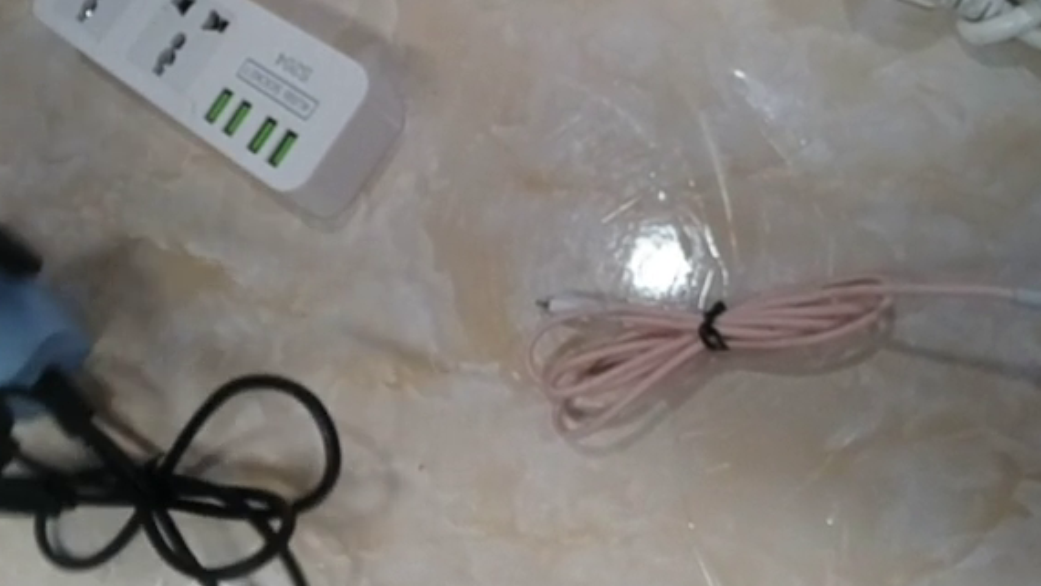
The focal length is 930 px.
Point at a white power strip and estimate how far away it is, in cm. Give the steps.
Pixel: (282, 103)
Endpoints: (179, 121), (259, 5)
Span in the image = √((259 - 179)² + (121 - 5)²) = 141 px
True span ≈ 4.8 cm
Depth = focal length × true span / span in the image = 930 × 4.8 / 141 = 31.7 cm
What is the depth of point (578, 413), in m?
0.276
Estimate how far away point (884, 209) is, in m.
0.267
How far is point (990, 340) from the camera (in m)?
0.249
